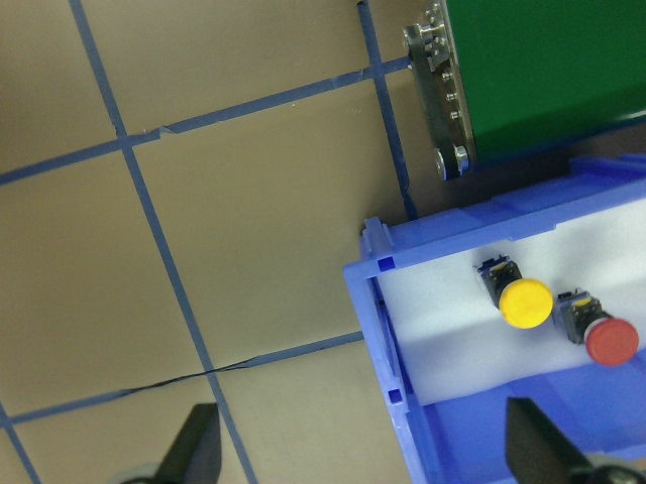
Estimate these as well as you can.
Q1. whether point [445, 142] is farther from the viewer than point [225, 353]
Format: JSON
A1. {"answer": false}

Q2. Please tell me the depth of point [397, 440] as seen from the camera. [metres] Format: JSON
A2. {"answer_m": 0.490}

Q3. How far is it from point [445, 142] over to point [225, 353]? [metres] Format: JSON
A3. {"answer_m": 0.296}

